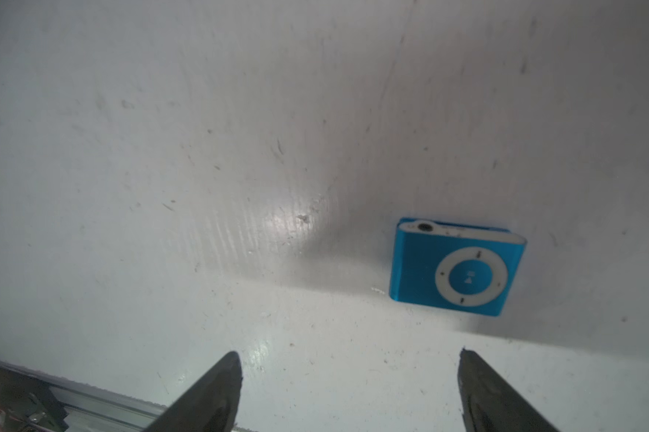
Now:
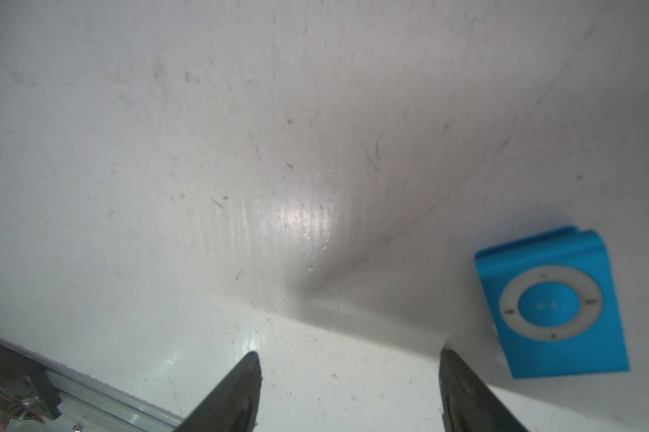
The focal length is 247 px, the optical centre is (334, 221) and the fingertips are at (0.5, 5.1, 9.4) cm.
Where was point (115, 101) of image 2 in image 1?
[69, 131]
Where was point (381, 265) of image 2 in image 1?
[304, 240]
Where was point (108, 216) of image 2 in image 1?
[80, 232]
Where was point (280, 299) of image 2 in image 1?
[234, 283]
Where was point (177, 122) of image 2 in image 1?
[123, 142]
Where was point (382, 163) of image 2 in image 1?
[286, 156]
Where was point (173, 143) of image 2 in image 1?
[123, 160]
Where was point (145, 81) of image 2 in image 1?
[91, 111]
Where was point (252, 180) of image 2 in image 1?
[191, 183]
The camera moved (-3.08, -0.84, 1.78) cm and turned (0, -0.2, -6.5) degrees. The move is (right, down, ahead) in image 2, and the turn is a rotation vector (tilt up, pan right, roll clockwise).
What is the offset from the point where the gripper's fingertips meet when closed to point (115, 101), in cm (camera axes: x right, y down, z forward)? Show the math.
Match in image 1: (69, 131)
Lens distortion: small
Without the rotation = (69, 131) rotated by (0, 0.2, 6.5) degrees = (83, 102)
Disparity in x = 83 - 115 = -32 px
Pixels from centre = 83 - 334 = -251 px
Depth = (focal length * move right - pixels from centre * move ahead) / disparity = (247 * (-3.08) - (-251) * 1.78) / (-32) = (-760.76 - (-446.78)) / (-32) = -313.98 / (-32) = 9.8 cm
Right of the camera: about -8.8 cm
Down from the camera: about -4.5 cm
From the fingertips = (right, down, depth) - fingertips = (-8.8, -4.5, 9.8) - (0.5, 5.1, 9.4) = (-9.3, -9.6, 0.4) cm
Would closing now pinch that exact spot? no
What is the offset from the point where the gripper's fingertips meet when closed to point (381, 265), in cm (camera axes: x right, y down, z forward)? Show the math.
Match in image 1: (304, 240)
Lens distortion: small
Without the rotation = (304, 240) rotated by (0, 0.2, 6.5) degrees = (303, 237)
Disparity in x = 303 - 381 = -78 px
Pixels from centre = 303 - 334 = -31 px
Depth = (focal length * move right - pixels from centre * move ahead) / disparity = (247 * (-3.08) - (-31) * 1.78) / (-78) = (-760.76 - (-55.18)) / (-78) = -705.58 / (-78) = 9.0 cm
Right of the camera = (x - centre x) * depth / focal length = (381 - 334) * 9.0 / 247 = 1.7 cm
Down from the camera = (y - centre y) * depth / focal length = (265 - 221) * 9.0 / 247 = 1.6 cm
From the fingertips = (right, down, depth) - fingertips = (1.7, 1.6, 9.0) - (0.5, 5.1, 9.4) = (1.2, -3.5, -0.4) cm
Would closing now pinch that exact spot? no
